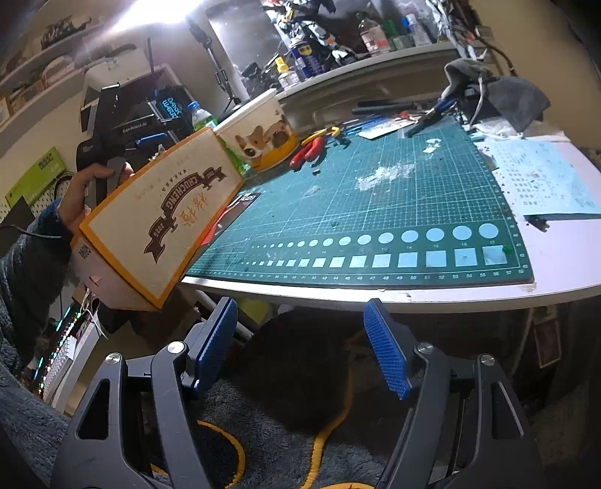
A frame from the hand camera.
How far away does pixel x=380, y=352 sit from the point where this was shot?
The camera is separated from pixel x=380, y=352 by 8.8 centimeters.

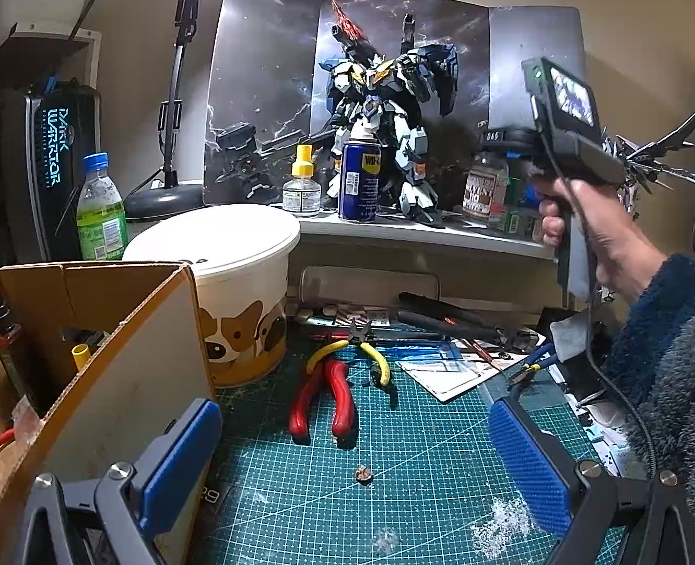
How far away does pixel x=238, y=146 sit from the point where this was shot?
The camera is separated from pixel x=238, y=146 by 36.1 centimeters.

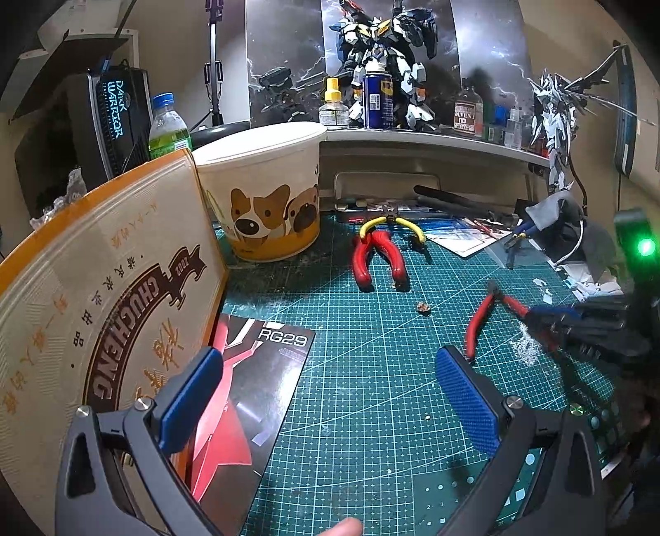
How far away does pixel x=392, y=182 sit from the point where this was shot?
The camera is separated from pixel x=392, y=182 by 43.7 centimeters.

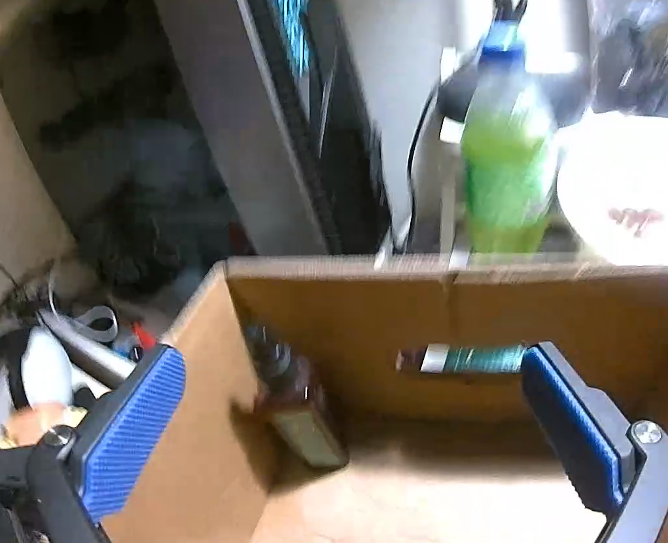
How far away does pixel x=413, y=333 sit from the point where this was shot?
The camera is separated from pixel x=413, y=333 by 21.5 centimeters.

